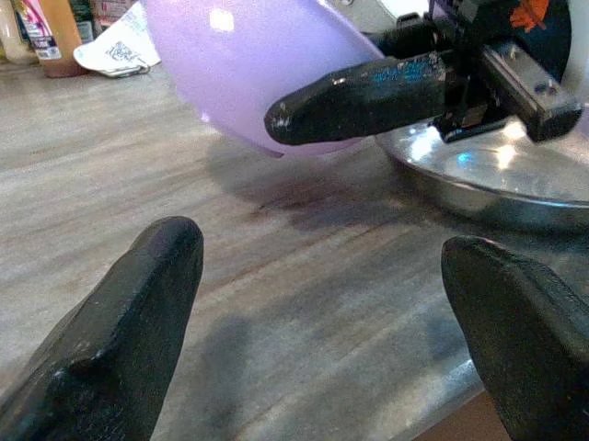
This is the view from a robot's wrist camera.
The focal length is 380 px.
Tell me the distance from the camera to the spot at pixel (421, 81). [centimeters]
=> 12.8
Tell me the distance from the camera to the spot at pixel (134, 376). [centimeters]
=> 6.2
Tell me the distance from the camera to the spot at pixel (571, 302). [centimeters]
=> 6.2
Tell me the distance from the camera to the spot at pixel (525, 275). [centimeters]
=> 6.9
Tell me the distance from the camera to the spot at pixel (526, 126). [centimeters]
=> 11.5
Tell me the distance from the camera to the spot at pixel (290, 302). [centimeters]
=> 14.2
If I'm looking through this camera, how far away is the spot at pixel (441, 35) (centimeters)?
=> 14.6
